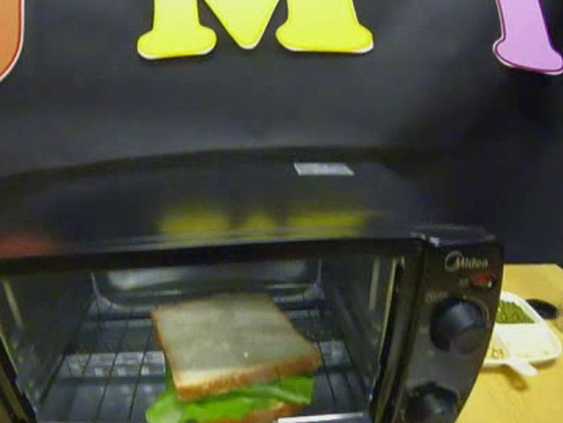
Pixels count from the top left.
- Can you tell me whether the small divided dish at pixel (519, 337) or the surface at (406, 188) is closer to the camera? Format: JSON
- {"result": "small divided dish at pixel (519, 337)"}
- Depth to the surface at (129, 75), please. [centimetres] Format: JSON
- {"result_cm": 54.4}
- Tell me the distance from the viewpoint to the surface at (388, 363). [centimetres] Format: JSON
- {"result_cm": 23.6}
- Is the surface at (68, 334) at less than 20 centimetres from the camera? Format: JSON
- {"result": false}
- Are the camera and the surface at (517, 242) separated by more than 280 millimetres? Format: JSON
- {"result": true}
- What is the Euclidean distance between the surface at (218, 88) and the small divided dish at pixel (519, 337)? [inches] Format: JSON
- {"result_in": 19.0}
